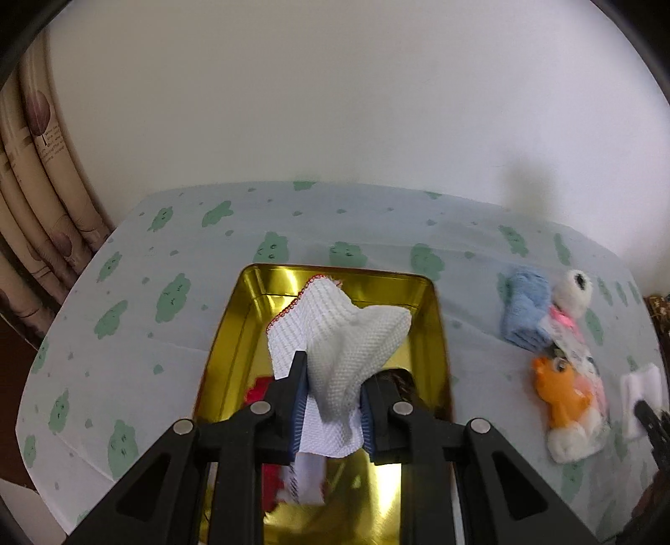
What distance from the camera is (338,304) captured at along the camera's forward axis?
0.445ft

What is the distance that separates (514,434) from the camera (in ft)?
0.553

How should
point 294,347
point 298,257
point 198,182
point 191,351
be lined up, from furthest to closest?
point 198,182, point 298,257, point 191,351, point 294,347

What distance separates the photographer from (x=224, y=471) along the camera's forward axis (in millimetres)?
49

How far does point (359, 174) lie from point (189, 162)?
316 mm

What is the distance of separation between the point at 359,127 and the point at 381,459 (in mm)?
385

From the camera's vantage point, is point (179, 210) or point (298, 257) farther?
point (179, 210)

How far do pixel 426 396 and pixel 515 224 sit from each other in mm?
343

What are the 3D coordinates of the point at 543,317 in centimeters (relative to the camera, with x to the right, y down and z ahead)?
(23.4, 3.1, 21.1)

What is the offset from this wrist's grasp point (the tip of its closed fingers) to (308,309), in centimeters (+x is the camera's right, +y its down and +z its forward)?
(-1.2, -2.4, 0.7)

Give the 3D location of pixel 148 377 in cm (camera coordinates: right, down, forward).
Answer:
(-18.8, 9.0, 20.6)

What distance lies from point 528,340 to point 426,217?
223mm

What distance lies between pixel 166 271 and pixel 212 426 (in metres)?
0.296

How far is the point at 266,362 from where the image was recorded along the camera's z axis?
0.734 feet

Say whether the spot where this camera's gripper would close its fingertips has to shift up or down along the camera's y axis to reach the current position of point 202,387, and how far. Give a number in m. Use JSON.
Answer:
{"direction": "down", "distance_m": 0.035}

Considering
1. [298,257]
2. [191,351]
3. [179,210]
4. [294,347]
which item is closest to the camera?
[294,347]

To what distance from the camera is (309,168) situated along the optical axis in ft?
1.264

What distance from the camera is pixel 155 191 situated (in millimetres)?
441

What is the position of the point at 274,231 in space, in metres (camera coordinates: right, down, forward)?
(-0.076, -0.078, 0.332)

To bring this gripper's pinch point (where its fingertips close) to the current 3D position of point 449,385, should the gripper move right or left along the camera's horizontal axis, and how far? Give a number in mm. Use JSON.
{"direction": "right", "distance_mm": 84}

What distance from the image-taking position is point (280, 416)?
7.5 cm

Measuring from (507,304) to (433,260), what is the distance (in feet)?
0.367

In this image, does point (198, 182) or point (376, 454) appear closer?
point (376, 454)

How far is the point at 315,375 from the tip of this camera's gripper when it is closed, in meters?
0.025

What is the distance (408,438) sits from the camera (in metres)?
0.065

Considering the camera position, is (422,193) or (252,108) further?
(422,193)

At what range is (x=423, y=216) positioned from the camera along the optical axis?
35.0 centimetres
